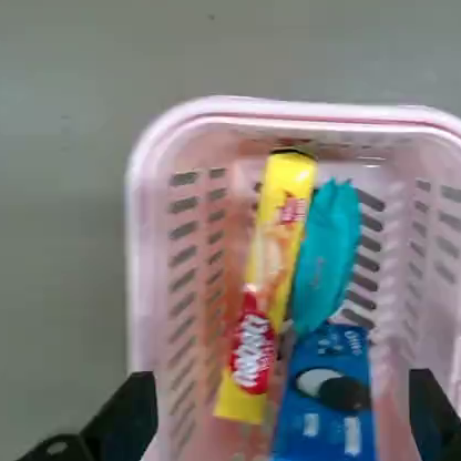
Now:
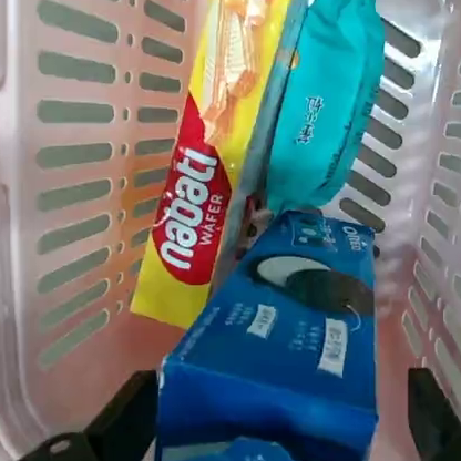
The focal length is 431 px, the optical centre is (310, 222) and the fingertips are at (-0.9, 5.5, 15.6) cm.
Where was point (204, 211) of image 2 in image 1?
[261, 350]
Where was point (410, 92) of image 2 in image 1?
[381, 234]
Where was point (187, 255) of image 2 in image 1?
[252, 377]
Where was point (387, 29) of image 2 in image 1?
[361, 195]
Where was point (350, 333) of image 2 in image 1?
[362, 425]
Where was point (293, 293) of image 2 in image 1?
[323, 400]
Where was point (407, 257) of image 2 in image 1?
[393, 346]
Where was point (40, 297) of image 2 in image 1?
[170, 420]
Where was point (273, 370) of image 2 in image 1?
[325, 456]
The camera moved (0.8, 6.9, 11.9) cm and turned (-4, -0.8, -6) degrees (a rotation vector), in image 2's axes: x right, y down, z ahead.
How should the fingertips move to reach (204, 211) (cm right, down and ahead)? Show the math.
Same point in image 1: (261, 350)
Lens distortion: small
With the camera's turn undone = (261, 350) rotated by (4, 0.8, 6) degrees = (257, 312)
Parallax in y = 312 - 211 = 101 px
Pixels from centre = 312 - 222 = 90 px
Depth = (focal length * move down - pixels from centre * move ahead) / parallax = (431 * 6.9 - 90 * 11.9) / 101 = (2973.9 - 1071) / 101 = 1902.9 / 101 = 18.8 cm
Right of the camera = (x - centre x) * depth / focal length = (204 - 310) * 18.8 / 431 = -4.6 cm
Down from the camera = (y - centre y) * depth / focal length = (211 - 222) * 18.8 / 431 = -0.5 cm
From the fingertips = (right, down, depth) - fingertips = (-4.6, -0.5, 18.8) - (-0.9, 5.5, 15.6) = (-3.7, -6.0, 3.2) cm
If I closed now, would that point be between the fingertips? no
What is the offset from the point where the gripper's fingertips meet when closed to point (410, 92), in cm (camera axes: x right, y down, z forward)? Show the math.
Same point in image 1: (381, 234)
Lens distortion: small
With the camera's turn undone = (381, 234) rotated by (4, 0.8, 6) degrees = (387, 212)
Parallax in y = 212 - 92 = 120 px
Pixels from centre = 212 - 222 = -10 px
Depth = (focal length * move down - pixels from centre * move ahead) / parallax = (431 * 6.9 - (-10) * 11.9) / 120 = (2973.9 - (-119)) / 120 = 3092.9 / 120 = 25.8 cm
Right of the camera = (x - centre x) * depth / focal length = (410 - 310) * 25.8 / 431 = 6.0 cm
Down from the camera = (y - centre y) * depth / focal length = (92 - 222) * 25.8 / 431 = -7.8 cm
From the fingertips = (right, down, depth) - fingertips = (6.0, -7.8, 25.8) - (-0.9, 5.5, 15.6) = (6.9, -13.3, 10.2) cm
If I closed now, would that point be between the fingertips? no
